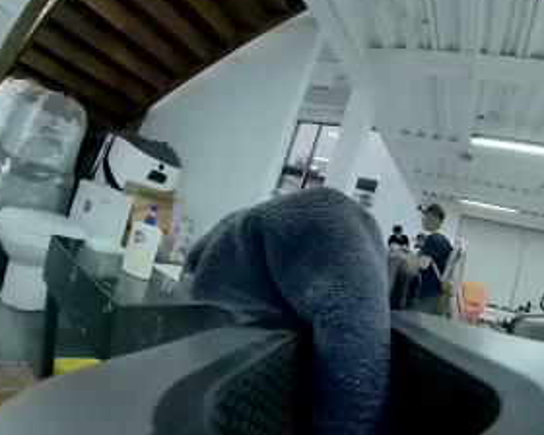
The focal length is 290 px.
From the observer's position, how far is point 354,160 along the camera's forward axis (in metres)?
2.538

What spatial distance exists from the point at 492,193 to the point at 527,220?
89.3cm

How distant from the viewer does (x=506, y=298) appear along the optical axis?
4.259 meters

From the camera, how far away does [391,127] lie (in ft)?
11.830

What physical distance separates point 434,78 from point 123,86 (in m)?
2.954

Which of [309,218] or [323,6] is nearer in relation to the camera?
[309,218]

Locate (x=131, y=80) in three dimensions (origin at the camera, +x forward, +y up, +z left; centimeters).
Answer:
(249.8, 119.8, 134.0)

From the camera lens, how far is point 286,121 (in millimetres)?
1979

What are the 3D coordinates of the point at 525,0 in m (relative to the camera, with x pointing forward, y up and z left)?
(1.098, 1.362, -1.554)

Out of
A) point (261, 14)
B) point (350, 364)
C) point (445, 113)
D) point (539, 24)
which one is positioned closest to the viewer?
point (350, 364)

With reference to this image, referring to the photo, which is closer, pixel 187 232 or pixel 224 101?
pixel 187 232

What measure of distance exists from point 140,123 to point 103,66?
26.84 inches

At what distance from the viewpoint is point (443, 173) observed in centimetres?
445.8

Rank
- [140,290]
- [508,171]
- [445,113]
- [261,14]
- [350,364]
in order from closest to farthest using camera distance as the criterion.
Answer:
[350,364] → [140,290] → [261,14] → [445,113] → [508,171]

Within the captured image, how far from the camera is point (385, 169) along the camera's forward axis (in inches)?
174.53

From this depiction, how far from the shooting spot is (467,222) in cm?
475.4

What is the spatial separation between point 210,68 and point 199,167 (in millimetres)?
976

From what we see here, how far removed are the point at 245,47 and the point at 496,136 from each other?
266.6cm

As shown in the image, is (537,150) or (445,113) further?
(445,113)

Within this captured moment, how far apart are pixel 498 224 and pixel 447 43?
13.440ft

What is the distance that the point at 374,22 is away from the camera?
6.429 ft

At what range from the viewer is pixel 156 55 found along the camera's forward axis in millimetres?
2199

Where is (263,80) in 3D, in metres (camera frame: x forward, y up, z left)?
(2.152, 1.054, 0.098)
